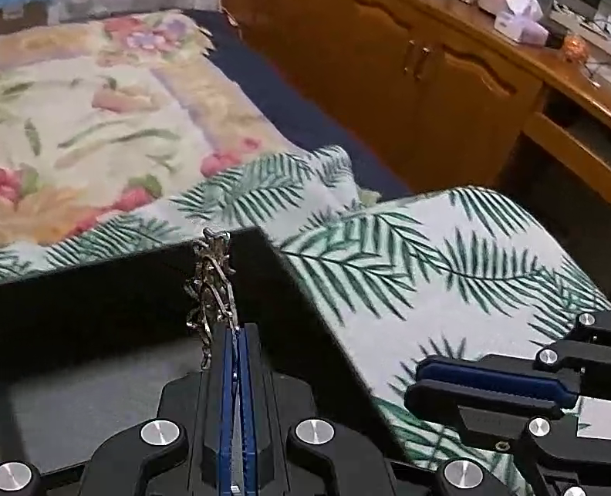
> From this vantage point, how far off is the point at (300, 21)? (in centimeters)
164 centimeters
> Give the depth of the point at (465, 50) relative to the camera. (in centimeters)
119 centimeters
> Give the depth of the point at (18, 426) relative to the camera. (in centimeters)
17 centimeters
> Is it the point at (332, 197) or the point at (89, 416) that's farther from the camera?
the point at (332, 197)
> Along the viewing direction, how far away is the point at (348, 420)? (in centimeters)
18 centimeters
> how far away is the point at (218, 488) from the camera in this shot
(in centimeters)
7 centimeters
